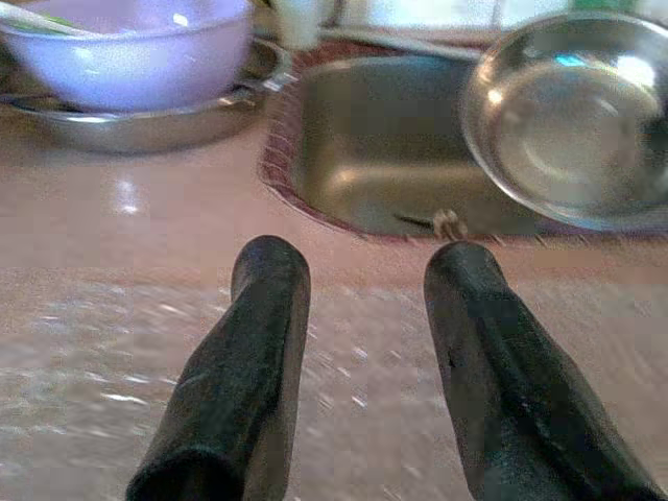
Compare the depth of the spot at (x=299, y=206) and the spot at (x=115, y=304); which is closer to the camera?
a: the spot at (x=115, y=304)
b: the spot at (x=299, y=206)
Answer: a
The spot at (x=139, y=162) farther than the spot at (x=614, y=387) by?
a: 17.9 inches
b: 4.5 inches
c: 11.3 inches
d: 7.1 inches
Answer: b
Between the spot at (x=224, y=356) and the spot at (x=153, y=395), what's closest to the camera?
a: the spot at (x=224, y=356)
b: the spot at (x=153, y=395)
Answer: a
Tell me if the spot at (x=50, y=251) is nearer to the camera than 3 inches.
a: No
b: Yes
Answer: a
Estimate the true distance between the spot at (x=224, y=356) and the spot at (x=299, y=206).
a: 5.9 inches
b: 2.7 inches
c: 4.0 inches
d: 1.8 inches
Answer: a
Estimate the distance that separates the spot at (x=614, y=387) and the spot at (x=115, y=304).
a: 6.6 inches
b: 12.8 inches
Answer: a
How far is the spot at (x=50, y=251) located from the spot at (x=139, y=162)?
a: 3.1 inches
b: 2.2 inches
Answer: a
